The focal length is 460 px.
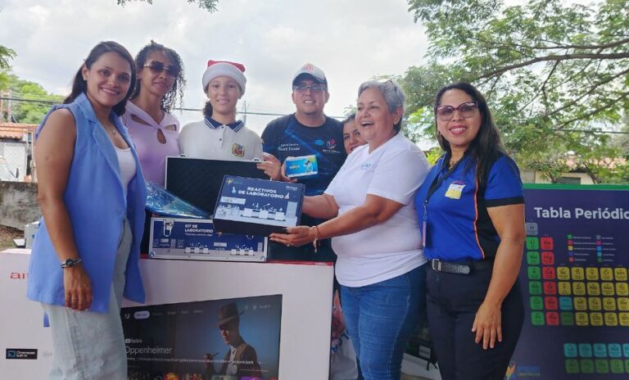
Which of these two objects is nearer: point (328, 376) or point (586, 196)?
point (328, 376)

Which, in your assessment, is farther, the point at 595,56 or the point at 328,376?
the point at 595,56

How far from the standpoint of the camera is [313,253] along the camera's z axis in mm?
2691

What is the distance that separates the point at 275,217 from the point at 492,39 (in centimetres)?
487

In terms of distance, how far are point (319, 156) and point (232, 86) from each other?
2.15 feet

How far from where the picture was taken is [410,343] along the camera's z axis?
113 inches

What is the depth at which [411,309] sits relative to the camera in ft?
6.26

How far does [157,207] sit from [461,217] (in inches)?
50.1

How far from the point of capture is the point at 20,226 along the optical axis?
6.68 meters

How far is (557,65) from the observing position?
19.5ft

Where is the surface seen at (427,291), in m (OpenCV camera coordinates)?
(0.46, 0.42, 1.87)

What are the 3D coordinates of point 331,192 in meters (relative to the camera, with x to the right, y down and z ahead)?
(0.08, 0.01, 2.31)

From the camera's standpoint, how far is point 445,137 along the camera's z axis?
1.88 m

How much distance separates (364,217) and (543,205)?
1.57 meters

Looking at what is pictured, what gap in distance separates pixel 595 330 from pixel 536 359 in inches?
15.7

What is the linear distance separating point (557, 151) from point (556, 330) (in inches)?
166

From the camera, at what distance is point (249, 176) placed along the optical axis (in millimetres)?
2242

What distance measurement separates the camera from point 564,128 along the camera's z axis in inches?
243

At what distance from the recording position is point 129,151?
1.85 metres

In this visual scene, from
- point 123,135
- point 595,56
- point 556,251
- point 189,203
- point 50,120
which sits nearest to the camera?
point 50,120

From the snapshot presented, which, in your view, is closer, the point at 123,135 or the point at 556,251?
the point at 123,135

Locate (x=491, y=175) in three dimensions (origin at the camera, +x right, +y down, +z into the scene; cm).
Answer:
(65, -5, 168)

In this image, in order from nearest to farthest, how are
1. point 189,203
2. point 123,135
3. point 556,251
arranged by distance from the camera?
point 123,135 < point 189,203 < point 556,251
